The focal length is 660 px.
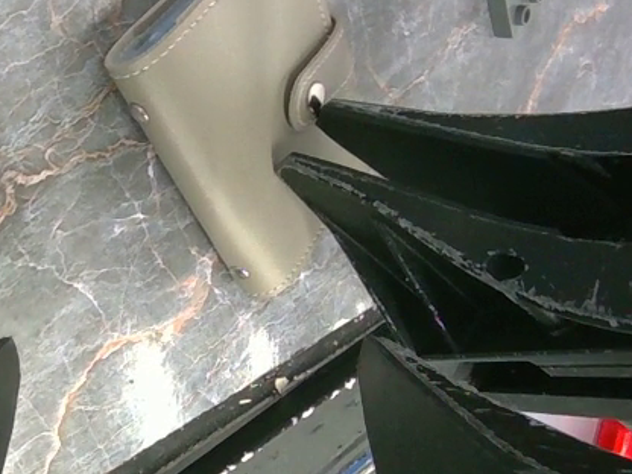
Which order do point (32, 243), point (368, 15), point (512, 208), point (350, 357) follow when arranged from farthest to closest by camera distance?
point (350, 357) > point (368, 15) > point (512, 208) > point (32, 243)

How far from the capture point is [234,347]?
10.07 inches

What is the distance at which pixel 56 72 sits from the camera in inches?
6.52

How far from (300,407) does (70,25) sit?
0.678 ft

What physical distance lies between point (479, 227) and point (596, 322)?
1.55 inches

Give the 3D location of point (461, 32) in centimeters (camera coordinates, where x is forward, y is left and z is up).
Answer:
(32.9, -6.5, 9.5)

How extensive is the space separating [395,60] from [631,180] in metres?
0.13

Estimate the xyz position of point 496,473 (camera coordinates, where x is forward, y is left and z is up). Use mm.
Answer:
(87, -22, -30)

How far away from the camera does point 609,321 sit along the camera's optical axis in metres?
0.15

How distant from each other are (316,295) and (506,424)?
0.19m

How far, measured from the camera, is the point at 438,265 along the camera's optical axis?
20.1 centimetres

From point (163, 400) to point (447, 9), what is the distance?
0.21 m

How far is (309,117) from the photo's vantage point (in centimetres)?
22.6

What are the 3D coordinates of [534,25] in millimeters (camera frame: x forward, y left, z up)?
(390, -115, 115)

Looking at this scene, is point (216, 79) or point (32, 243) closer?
point (32, 243)

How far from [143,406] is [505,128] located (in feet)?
0.48

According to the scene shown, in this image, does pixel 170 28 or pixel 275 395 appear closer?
pixel 170 28

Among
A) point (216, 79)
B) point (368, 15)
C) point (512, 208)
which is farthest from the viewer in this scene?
point (368, 15)

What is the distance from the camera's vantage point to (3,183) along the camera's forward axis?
0.16 m

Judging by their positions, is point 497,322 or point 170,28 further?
point 497,322

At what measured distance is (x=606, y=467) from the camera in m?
0.08

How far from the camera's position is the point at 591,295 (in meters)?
0.15

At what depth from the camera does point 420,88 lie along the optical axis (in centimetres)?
31.4
